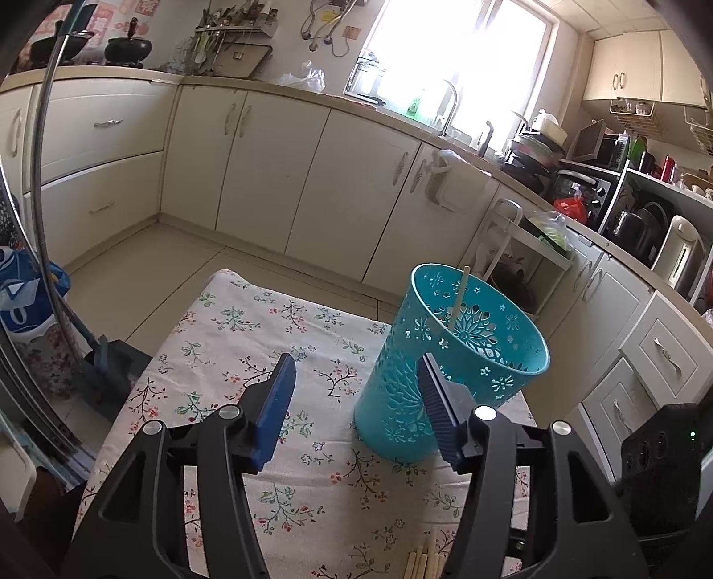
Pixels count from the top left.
<question>How much distance separates the camera from point (401,325) (inches)? Just the number.</question>
<answer>7.5</answer>
<question>ok so point (482,258) and point (347,483), which one is further away from the camera in this shot</question>
<answer>point (482,258)</answer>
<question>Checking: how far is point (268,466) from my camera right now (inches)? Just the number.</question>
<answer>7.2</answer>
<question>Say which is more distant from the camera: point (325,393) or point (555,154).</question>
<answer>point (555,154)</answer>
